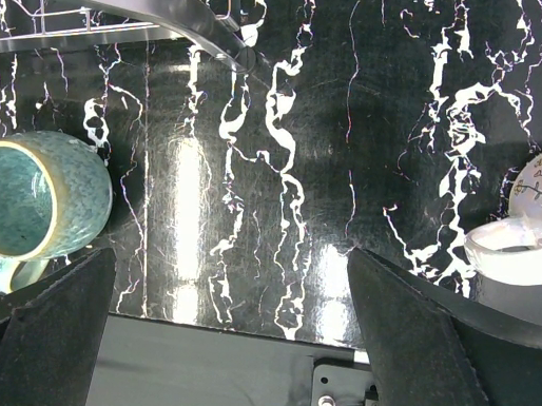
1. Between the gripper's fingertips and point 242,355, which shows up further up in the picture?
the gripper's fingertips
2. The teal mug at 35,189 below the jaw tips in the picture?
no
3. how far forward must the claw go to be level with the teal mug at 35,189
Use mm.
approximately 178 millimetres
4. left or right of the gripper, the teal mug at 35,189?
left
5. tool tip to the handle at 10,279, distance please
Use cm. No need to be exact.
approximately 27 centimetres
